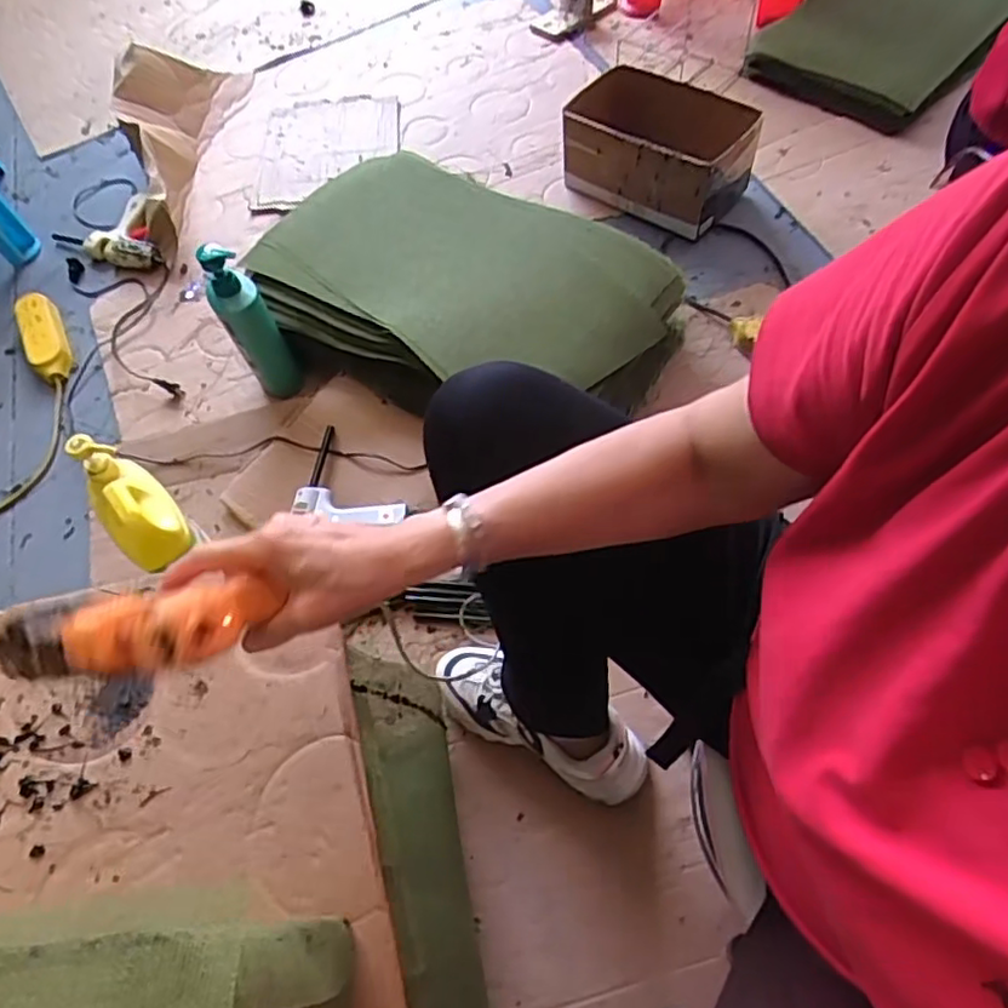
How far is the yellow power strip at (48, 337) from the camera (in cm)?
121.1
